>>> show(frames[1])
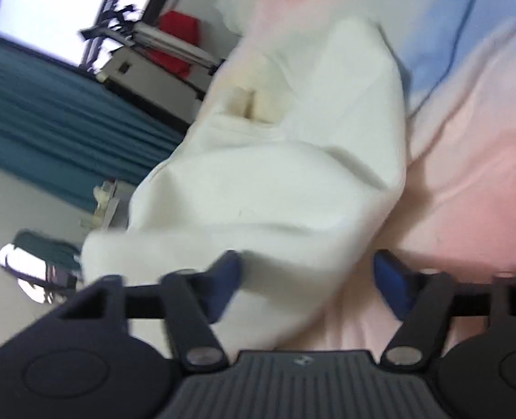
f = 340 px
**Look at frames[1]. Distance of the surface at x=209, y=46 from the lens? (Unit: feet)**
5ft

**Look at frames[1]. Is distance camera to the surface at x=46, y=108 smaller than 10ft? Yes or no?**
yes

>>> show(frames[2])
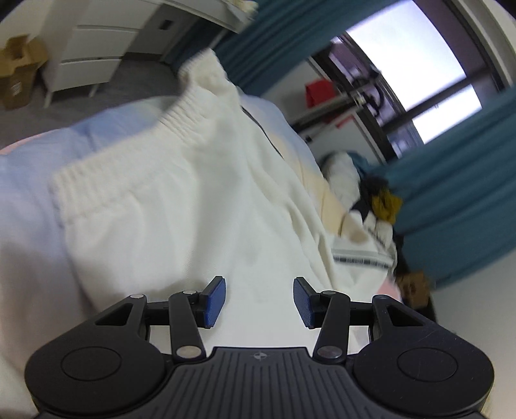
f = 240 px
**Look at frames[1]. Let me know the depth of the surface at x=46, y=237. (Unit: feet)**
6ft

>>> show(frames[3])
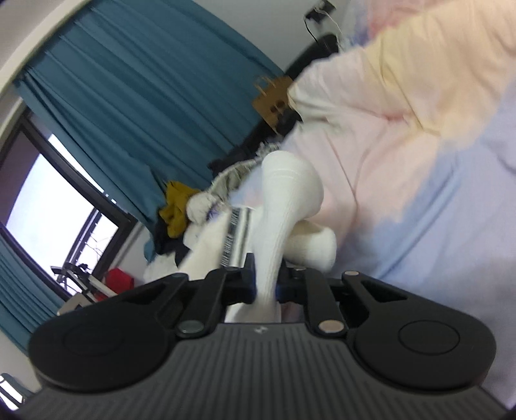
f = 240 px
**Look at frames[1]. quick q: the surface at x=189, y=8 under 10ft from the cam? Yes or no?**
yes

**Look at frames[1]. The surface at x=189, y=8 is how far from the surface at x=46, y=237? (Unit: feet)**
5ft

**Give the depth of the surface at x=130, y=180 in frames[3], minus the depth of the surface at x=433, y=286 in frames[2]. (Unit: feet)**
-2ft

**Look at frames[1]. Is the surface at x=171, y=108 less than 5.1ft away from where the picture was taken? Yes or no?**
yes

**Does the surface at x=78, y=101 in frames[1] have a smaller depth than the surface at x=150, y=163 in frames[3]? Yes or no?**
no

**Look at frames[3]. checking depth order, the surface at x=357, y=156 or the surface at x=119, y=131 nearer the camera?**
the surface at x=357, y=156

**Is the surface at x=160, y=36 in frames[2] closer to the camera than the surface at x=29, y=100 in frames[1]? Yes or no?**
yes

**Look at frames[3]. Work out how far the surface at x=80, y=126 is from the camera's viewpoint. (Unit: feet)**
4ft

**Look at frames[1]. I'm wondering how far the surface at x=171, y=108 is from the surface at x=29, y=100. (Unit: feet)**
4ft

